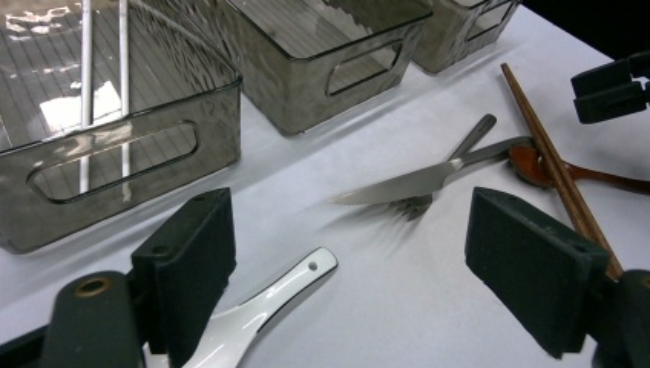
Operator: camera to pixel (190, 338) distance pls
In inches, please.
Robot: 2.9
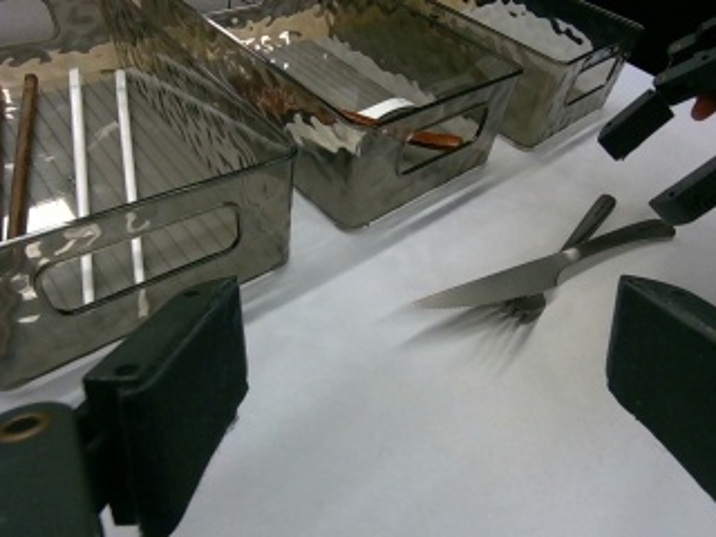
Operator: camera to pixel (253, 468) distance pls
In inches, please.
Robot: 8.1
